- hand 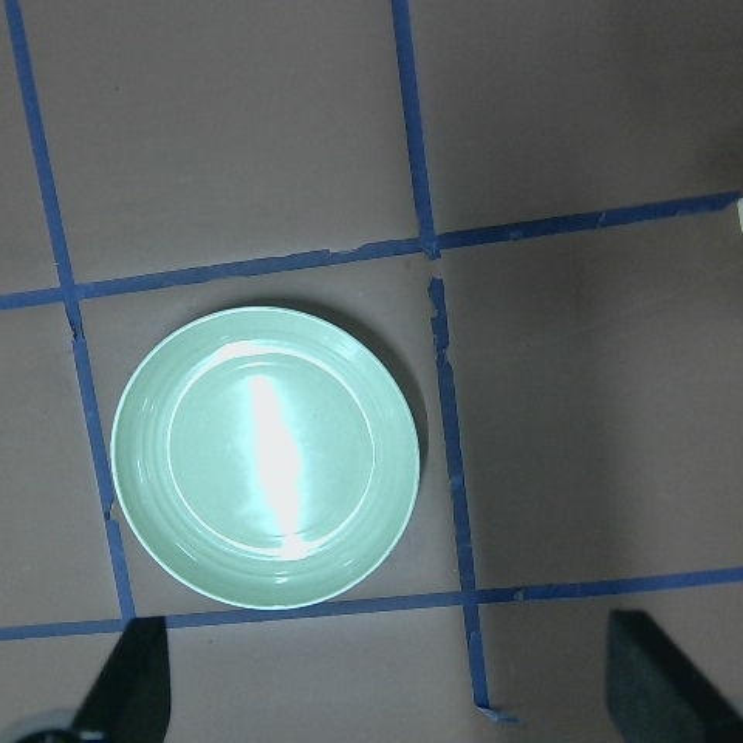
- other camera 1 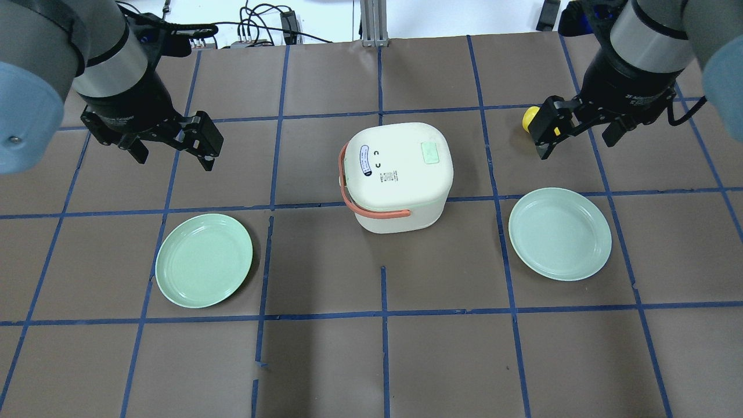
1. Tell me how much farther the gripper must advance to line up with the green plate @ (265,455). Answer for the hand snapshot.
12.7 inches
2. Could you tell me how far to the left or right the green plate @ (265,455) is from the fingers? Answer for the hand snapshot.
2.1 inches to the left
